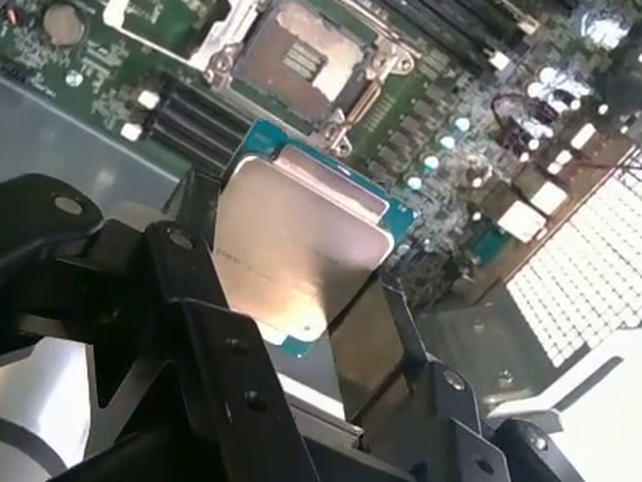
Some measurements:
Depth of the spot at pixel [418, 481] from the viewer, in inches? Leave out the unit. 4
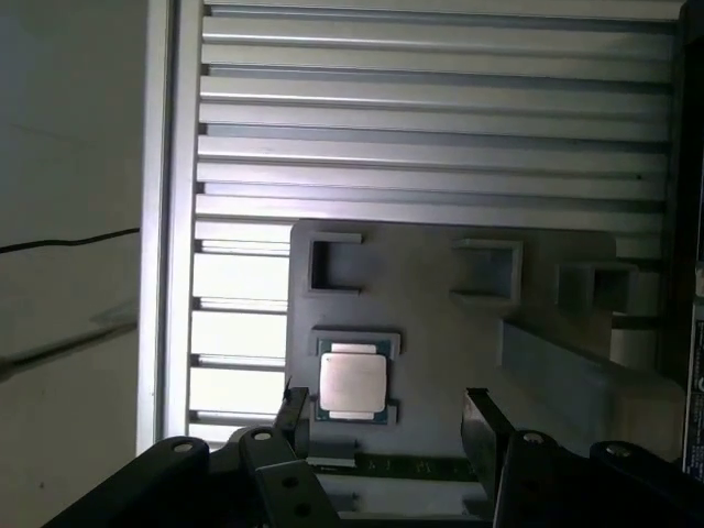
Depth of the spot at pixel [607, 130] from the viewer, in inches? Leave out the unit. 11
